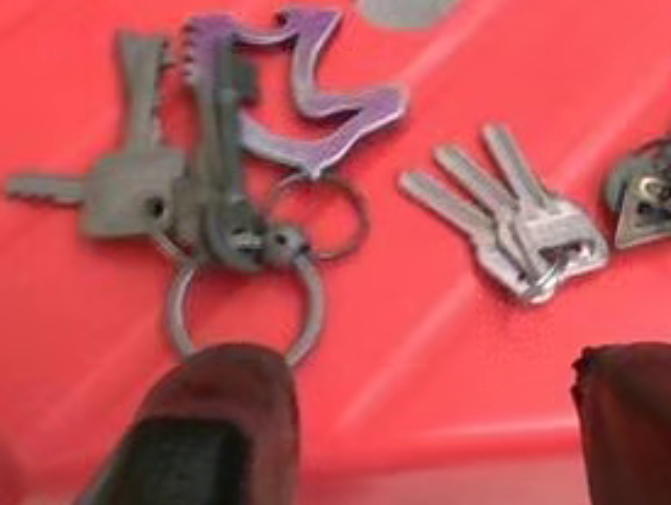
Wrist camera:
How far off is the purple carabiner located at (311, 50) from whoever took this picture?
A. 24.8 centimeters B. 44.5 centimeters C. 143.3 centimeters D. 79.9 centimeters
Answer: A. 24.8 centimeters
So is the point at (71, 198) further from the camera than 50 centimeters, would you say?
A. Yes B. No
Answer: B. No
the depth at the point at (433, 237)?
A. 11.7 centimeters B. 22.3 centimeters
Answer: B. 22.3 centimeters
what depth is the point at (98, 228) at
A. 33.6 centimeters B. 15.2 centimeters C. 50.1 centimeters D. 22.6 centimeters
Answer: D. 22.6 centimeters
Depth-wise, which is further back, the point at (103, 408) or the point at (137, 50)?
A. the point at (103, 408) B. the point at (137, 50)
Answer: B. the point at (137, 50)
